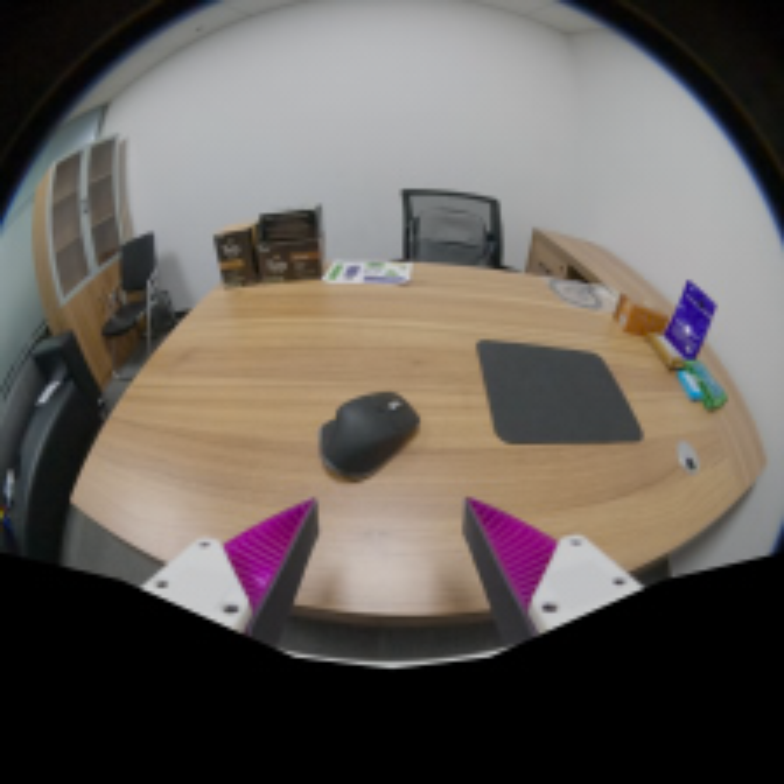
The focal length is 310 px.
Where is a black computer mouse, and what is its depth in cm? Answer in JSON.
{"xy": [365, 432], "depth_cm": 29.5}
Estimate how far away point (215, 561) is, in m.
0.08
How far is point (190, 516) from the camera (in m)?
0.25
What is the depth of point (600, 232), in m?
1.32
